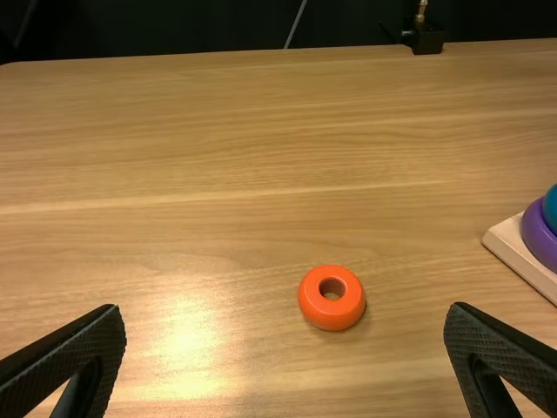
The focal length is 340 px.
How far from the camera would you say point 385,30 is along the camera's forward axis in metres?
0.60

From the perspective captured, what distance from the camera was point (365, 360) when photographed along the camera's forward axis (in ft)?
0.66

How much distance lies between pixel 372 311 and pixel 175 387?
0.13 m

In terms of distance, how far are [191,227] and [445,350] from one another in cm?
20.1

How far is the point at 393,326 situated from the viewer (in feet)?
0.71

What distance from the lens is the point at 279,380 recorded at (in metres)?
0.19

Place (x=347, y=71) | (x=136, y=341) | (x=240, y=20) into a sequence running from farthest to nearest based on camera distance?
(x=240, y=20), (x=347, y=71), (x=136, y=341)

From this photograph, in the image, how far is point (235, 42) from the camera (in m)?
0.60

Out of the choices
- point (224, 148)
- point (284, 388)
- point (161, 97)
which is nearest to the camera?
point (284, 388)

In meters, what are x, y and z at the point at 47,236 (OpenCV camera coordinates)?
(-0.192, 0.024, 0.277)

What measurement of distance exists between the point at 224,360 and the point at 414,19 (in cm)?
58.6

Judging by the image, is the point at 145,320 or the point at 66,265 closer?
the point at 145,320

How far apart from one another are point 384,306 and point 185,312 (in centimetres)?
13.2

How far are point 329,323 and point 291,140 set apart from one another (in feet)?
0.72

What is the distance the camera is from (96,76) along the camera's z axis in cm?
50.0

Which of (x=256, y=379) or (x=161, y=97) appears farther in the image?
(x=161, y=97)

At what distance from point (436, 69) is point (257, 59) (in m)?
0.27

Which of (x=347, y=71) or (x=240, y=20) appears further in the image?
(x=240, y=20)

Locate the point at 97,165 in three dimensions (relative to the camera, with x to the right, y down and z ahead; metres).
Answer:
(-0.188, -0.043, 0.345)

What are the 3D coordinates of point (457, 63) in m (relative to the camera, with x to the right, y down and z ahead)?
(0.268, -0.219, 0.513)

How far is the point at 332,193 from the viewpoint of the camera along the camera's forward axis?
30.8 centimetres

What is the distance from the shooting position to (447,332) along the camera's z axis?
8.1 cm

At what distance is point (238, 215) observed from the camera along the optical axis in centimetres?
29.0
